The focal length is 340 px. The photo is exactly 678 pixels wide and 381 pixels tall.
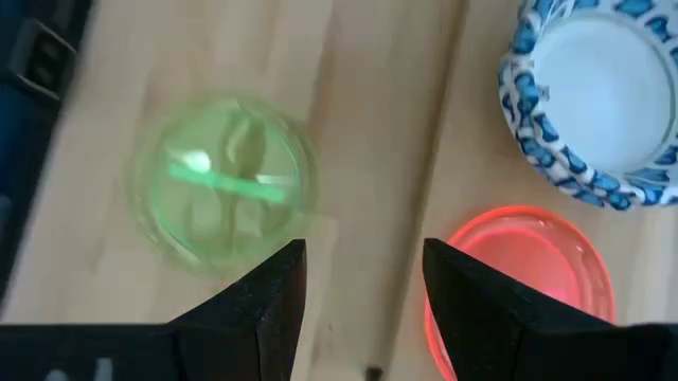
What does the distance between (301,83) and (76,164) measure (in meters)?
0.195

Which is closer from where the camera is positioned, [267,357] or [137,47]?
[267,357]

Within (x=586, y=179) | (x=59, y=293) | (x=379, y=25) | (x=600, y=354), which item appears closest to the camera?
(x=600, y=354)

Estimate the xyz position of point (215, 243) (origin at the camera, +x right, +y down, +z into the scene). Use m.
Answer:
(-0.100, 0.042, 0.284)

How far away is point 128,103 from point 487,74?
0.299 m

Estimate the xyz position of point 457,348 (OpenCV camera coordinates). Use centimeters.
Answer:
(3.0, 3.8, 8.5)

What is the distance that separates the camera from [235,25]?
0.303 meters

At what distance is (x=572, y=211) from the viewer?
0.934 feet

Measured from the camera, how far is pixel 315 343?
0.950ft

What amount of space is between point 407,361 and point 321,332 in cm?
7.6

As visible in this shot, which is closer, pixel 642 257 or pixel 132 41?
pixel 132 41

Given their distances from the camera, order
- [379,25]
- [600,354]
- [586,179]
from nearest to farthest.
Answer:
[600,354] → [586,179] → [379,25]

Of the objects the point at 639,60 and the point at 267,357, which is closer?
the point at 267,357

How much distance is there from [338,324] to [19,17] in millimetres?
322

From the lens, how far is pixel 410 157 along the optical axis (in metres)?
0.316

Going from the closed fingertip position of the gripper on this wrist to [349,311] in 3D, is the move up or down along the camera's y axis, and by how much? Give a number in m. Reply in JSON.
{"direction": "down", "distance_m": 0.083}

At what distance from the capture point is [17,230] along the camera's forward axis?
0.861ft

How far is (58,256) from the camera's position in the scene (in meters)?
0.266

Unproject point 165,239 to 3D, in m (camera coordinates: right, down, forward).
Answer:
(-0.139, 0.038, 0.278)

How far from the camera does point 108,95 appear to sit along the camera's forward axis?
282 millimetres

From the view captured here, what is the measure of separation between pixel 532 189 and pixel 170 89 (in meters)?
0.313

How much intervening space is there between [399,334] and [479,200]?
0.121 m

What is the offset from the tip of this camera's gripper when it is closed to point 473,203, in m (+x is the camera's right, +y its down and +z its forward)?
(0.097, -0.010, 0.163)

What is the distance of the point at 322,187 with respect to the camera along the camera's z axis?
0.302 meters

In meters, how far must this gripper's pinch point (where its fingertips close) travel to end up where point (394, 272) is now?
0.206

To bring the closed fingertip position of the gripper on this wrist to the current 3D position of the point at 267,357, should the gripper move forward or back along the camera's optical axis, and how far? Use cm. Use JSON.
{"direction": "back", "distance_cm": 4.5}

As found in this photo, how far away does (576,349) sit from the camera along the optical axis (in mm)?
49
